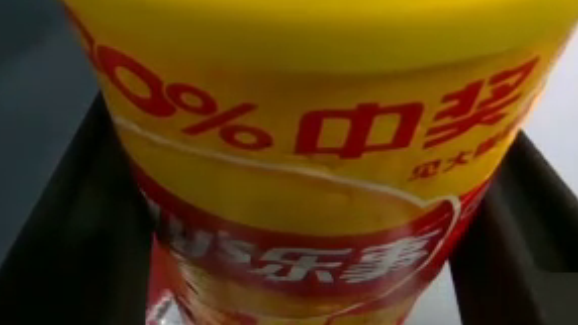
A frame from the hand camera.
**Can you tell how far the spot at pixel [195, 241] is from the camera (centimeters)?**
8.3

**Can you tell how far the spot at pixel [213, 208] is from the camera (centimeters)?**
7.3

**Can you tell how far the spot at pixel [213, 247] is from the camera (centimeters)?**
8.2

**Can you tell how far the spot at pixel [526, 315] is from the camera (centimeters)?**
7.9

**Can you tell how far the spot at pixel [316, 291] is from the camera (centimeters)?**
8.7

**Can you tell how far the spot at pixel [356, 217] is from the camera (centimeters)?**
7.1

